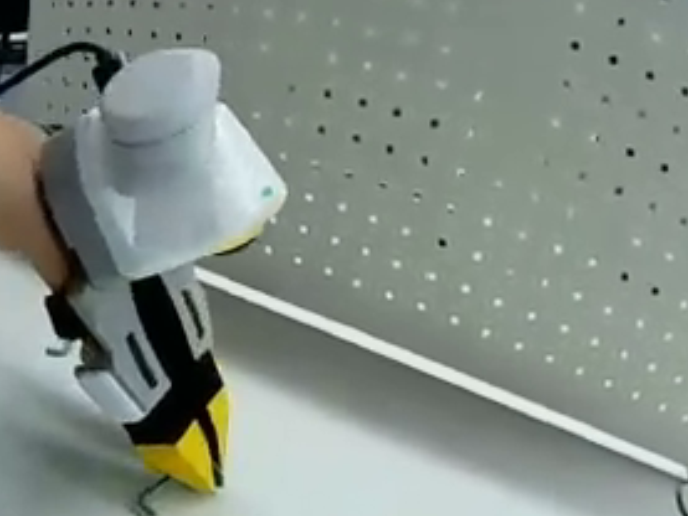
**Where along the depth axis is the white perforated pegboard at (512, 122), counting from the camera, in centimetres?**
32.0cm

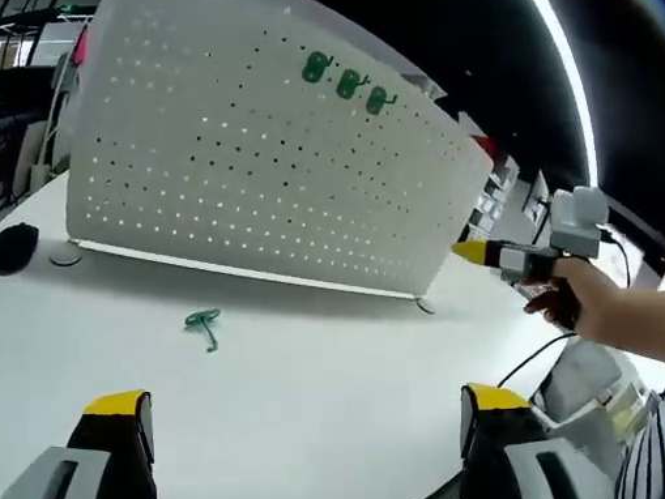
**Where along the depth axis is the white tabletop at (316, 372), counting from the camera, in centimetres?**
29.1cm

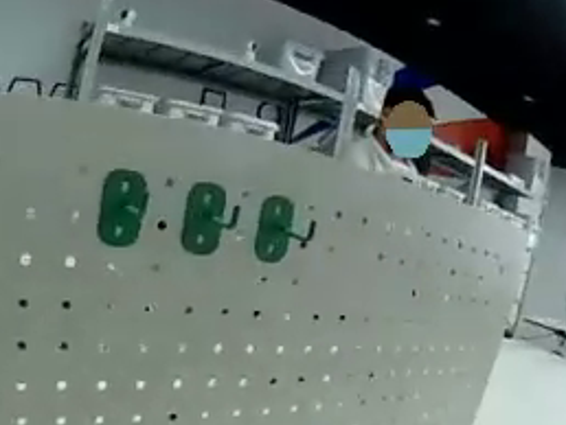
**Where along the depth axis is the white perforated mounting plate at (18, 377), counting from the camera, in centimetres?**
22.8cm

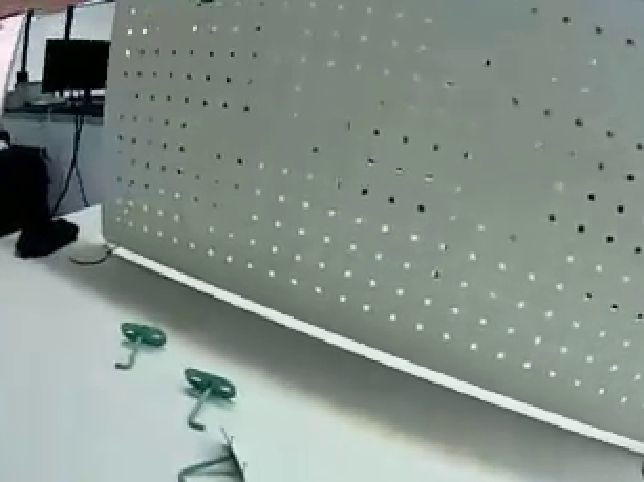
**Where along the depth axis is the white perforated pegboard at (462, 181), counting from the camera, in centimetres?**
33.7cm

